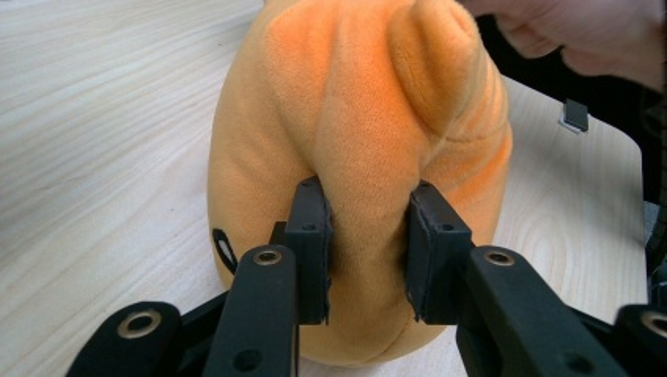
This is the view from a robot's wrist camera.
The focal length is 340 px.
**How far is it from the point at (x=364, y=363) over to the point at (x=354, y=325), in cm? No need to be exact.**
In the real scene, the point at (x=364, y=363) and the point at (x=354, y=325) are separated by 2 cm, point to point.

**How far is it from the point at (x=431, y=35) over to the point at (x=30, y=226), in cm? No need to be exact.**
In the real scene, the point at (x=431, y=35) and the point at (x=30, y=226) are separated by 19 cm, point to point.

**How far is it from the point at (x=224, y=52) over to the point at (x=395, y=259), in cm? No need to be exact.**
In the real scene, the point at (x=224, y=52) and the point at (x=395, y=259) are separated by 25 cm, point to point.

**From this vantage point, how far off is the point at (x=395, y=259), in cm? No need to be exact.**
The point at (x=395, y=259) is at a depth of 9 cm.

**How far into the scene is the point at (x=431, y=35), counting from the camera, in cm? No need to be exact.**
The point at (x=431, y=35) sits 8 cm from the camera.

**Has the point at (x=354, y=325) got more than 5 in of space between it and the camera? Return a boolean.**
false

